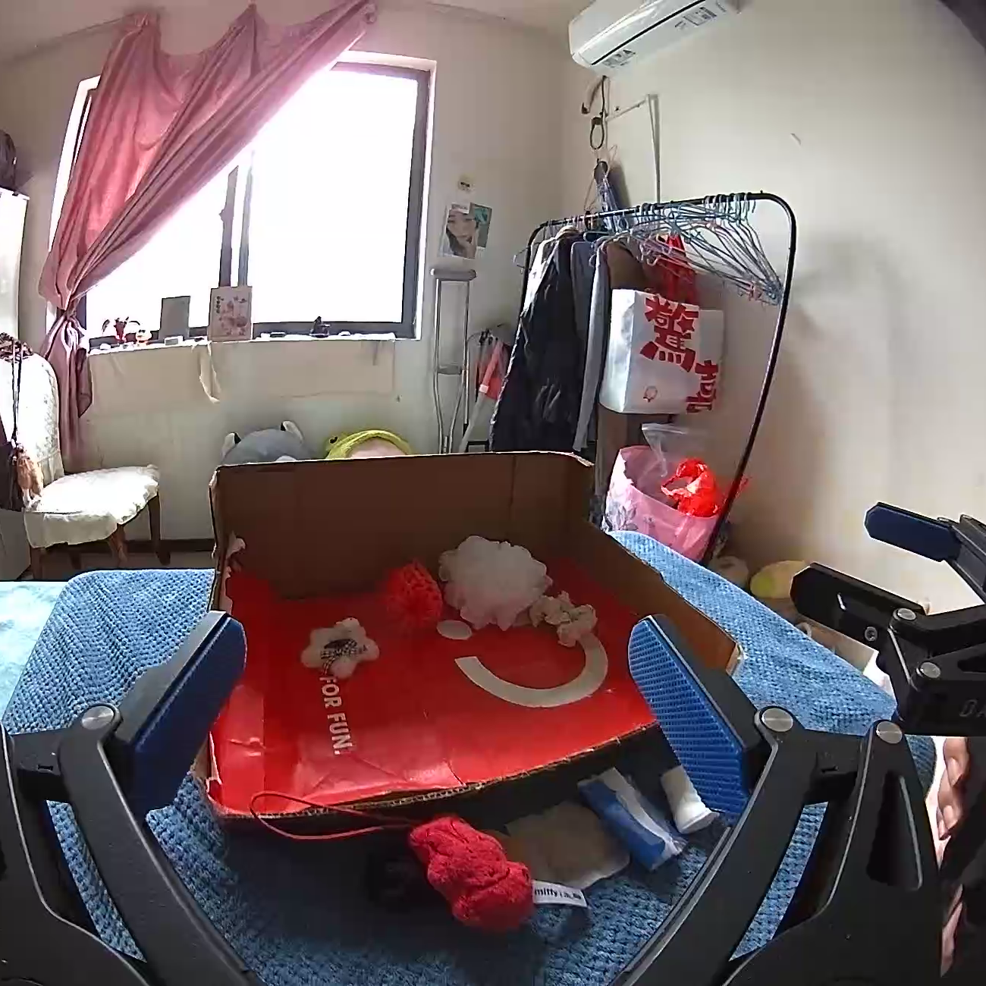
Give me the width of the red crochet ball at 410,594, please. Reply in plain English. The physical width of the red crochet ball at 410,594 comes out to 4.7cm.
